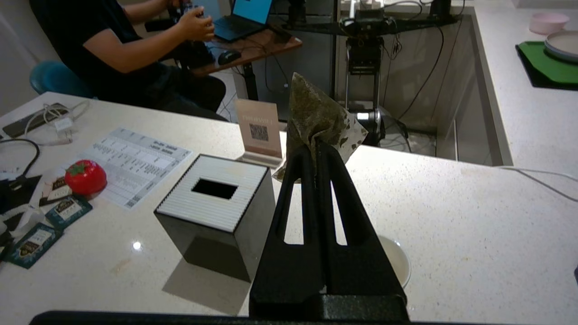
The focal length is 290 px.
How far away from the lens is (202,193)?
0.481m

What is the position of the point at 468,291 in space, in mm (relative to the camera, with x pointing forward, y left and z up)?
(451, -279, -203)

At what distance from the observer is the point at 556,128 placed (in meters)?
0.686

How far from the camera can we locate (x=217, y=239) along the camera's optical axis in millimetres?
416

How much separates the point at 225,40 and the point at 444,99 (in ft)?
3.904

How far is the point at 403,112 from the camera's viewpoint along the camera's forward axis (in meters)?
1.739

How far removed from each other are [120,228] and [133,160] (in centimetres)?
21.2

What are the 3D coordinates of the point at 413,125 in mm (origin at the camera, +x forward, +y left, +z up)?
(1778, -757, 229)

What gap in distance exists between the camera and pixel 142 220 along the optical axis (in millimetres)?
611

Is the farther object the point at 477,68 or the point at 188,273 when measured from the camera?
the point at 477,68

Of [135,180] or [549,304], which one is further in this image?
[135,180]

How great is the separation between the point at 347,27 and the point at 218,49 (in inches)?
22.00

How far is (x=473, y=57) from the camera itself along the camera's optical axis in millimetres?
1193

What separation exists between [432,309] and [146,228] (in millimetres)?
544

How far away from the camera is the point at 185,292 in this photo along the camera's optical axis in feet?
1.624

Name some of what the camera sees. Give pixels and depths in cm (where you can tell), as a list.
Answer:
- tea bag (319, 119)
- black box (216, 212): 41.5 cm
- QR code (258, 131): 65.5 cm
- white saucer (397, 257): 41.5 cm

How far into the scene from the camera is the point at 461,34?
4.450 feet

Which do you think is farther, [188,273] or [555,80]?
[555,80]
